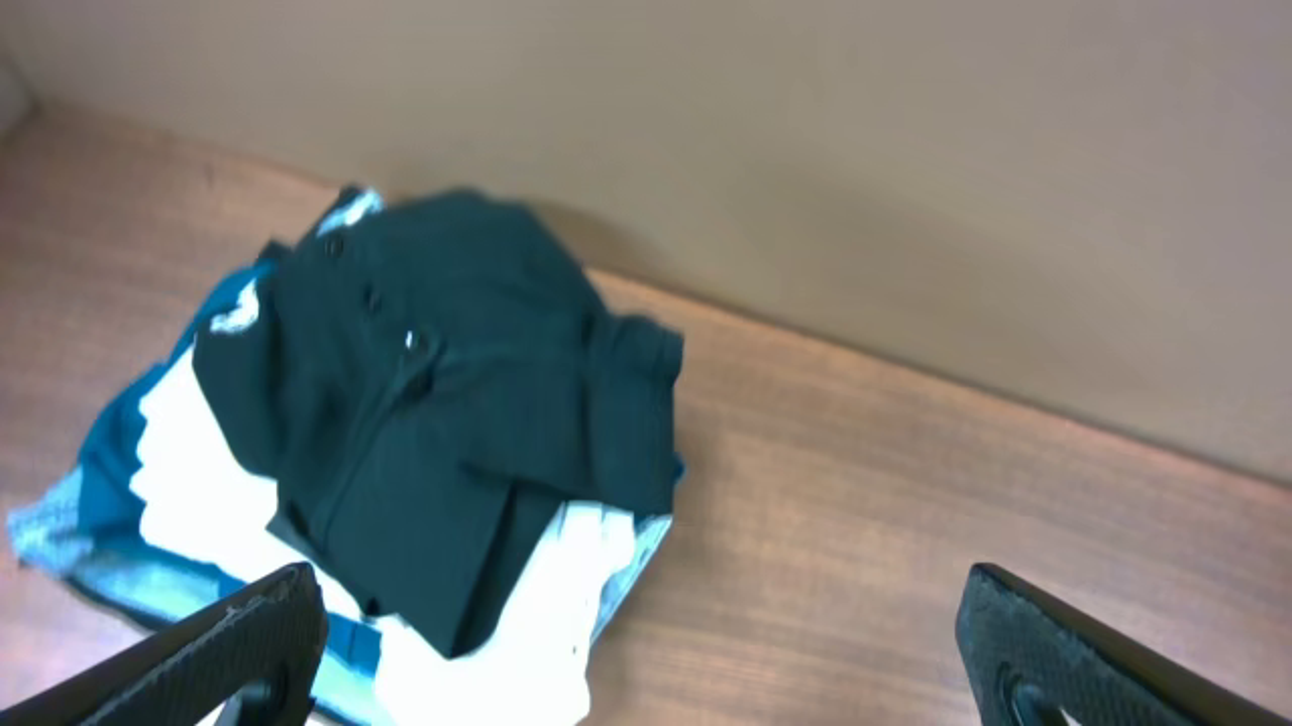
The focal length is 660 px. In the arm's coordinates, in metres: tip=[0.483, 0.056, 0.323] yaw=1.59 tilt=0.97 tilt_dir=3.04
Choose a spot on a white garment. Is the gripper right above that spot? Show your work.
White garment: at (513, 684)
Going straight down, the gripper lands at: (556, 678)
Gap right in the picture ≈ -0.018 m
Gap up in the picture ≈ -0.004 m
Picture right, in the arm's axes = (cos(yaw), sin(yaw)) = (cos(1.59), sin(1.59)) = (-0.019, 1.000)
Picture up, in the arm's axes = (-sin(yaw), cos(yaw)) = (-1.000, -0.019)
Move = gap right × picture right + gap up × picture up = -0.018 × (-0.019, 1.000) + (-0.004) × (-1.000, -0.019) = (0.004, -0.018) m
Goal = tip + move = (0.483, 0.056) + (0.004, -0.018) = (0.487, 0.038) m
Distance to move = √(0.004² + (-0.018)²) = 0.018 m
Lined up (within 0.02 m)? 0.018 < 0.02, so yes
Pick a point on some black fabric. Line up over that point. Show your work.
Black fabric: at (437, 390)
Going straight down, the gripper lands at: (556, 678)
Gap right in the picture ≈ -0.061 m
Gap up in the picture ≈ 0.105 m
Picture right, in the arm's axes = (cos(yaw), sin(yaw)) = (cos(1.59), sin(1.59)) = (-0.019, 1.000)
Picture up, in the arm's axes = (-sin(yaw), cos(yaw)) = (-1.000, -0.019)
Move = gap right × picture right + gap up × picture up = -0.061 × (-0.019, 1.000) + 0.105 × (-1.000, -0.019) = (-0.104, -0.063) m
Goal = tip + move = (0.483, 0.056) + (-0.104, -0.063) = (0.379, -0.007) m
Distance to move = √((-0.104)² + (-0.063)²) = 0.122 m
Lined up before moving (within 0.02 m)? 0.122 ≥ 0.02, so no
